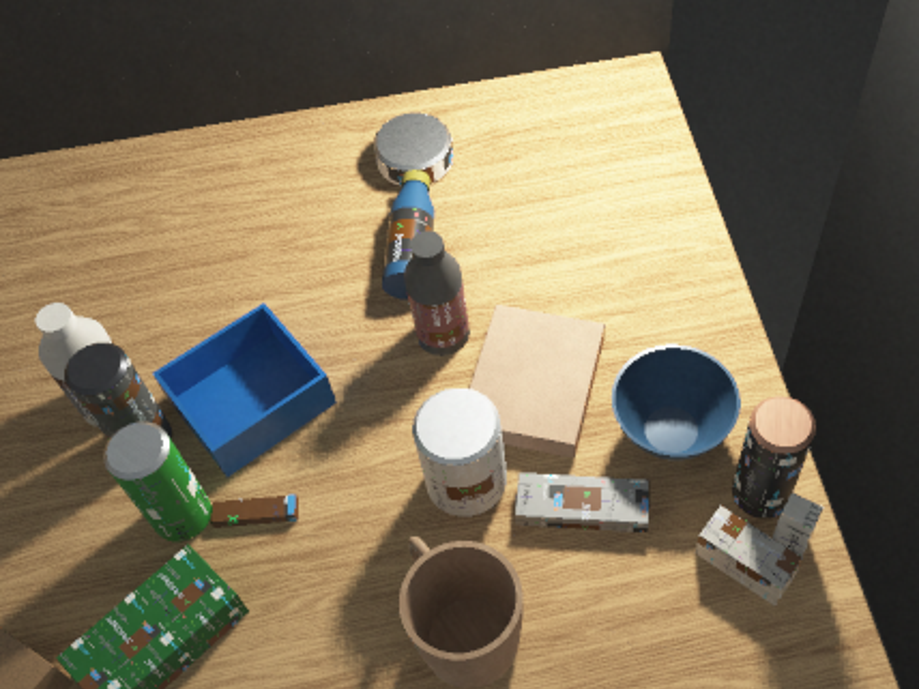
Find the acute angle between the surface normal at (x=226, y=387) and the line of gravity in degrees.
About 0°
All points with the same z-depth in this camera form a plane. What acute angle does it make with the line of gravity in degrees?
About 57°
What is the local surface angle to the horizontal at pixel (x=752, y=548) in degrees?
About 0°
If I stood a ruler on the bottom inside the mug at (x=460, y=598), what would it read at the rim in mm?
About 96 millimeters
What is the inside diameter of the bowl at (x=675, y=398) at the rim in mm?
About 109 millimeters
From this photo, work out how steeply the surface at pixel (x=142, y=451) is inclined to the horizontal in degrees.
About 0°
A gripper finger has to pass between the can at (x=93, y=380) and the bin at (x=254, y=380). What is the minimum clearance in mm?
About 12 millimeters
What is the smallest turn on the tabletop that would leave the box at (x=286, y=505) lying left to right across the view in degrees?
About 2°
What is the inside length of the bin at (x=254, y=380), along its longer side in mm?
About 114 millimeters
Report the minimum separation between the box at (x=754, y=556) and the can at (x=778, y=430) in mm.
About 22 millimeters
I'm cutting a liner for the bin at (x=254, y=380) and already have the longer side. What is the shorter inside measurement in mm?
About 100 millimeters
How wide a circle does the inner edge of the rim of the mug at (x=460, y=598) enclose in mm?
About 86 millimeters
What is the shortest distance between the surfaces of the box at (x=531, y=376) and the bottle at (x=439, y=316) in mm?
About 22 millimeters
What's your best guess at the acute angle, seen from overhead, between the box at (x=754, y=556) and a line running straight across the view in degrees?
About 39°
